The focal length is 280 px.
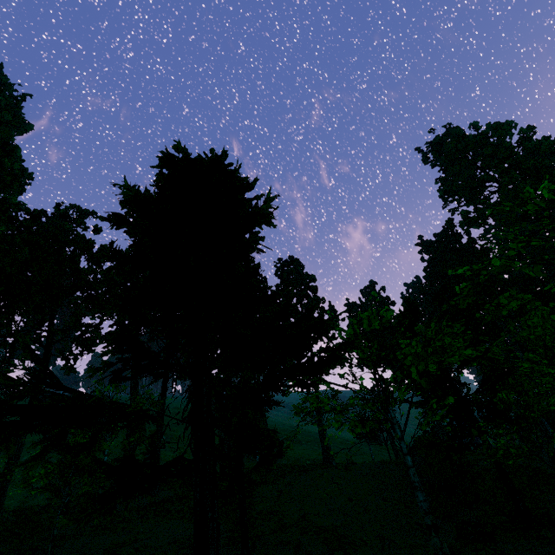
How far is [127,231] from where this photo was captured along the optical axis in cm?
276

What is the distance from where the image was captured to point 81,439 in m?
15.3

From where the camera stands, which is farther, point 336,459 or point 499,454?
point 336,459

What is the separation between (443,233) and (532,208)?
1657 inches

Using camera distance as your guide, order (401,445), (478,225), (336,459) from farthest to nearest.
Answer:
1. (478,225)
2. (336,459)
3. (401,445)

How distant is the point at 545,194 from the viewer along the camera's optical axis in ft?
37.7

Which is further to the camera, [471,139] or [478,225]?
[471,139]

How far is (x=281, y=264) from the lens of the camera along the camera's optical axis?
1855 inches

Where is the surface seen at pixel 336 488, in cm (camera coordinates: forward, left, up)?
(1781, -376, -1355)

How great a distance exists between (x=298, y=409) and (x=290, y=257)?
38.8 m

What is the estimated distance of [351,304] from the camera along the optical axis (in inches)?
1948

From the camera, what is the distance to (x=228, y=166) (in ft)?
14.1

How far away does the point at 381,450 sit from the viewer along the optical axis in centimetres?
5331

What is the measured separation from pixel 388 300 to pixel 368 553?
45.1 metres

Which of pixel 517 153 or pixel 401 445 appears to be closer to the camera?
pixel 401 445

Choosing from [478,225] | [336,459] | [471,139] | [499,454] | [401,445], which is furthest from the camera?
[471,139]

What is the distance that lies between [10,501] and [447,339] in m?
39.8

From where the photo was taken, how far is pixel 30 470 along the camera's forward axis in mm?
3098

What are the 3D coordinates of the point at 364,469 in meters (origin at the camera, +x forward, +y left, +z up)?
(20.42, -6.41, -14.14)

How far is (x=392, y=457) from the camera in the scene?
46.2 metres

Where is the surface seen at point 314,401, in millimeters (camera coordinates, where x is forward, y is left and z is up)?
(9430, -1252, -4199)

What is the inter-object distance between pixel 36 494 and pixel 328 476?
29254mm

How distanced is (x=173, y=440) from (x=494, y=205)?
64454mm
